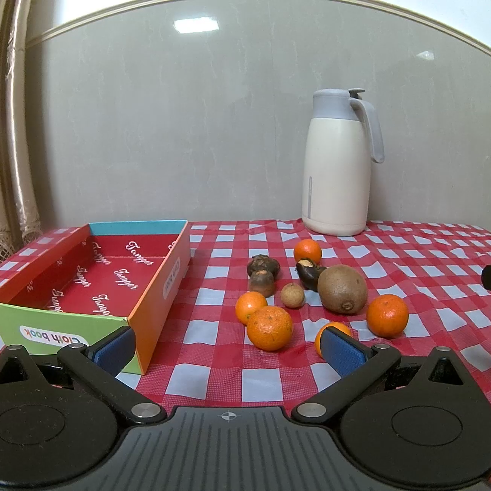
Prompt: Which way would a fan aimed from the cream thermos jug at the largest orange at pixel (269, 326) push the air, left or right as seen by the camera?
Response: left

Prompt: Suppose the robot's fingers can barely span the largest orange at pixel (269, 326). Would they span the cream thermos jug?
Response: no

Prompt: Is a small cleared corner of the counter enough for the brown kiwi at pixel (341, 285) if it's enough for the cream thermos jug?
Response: yes

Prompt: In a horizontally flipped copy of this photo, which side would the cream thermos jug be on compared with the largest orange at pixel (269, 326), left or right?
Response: left

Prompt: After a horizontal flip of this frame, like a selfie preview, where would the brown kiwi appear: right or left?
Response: left

